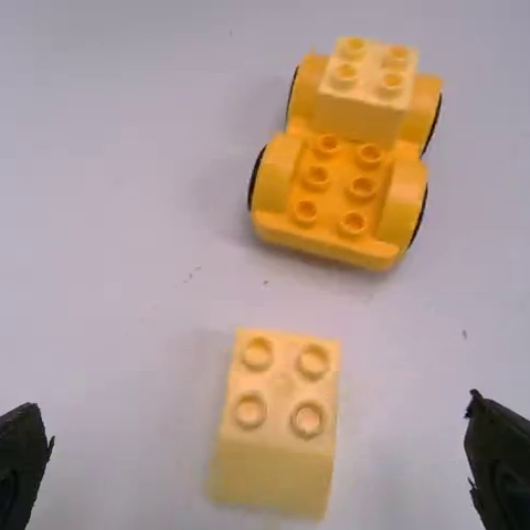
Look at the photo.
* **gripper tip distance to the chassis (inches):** 4
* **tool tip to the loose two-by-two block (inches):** 1
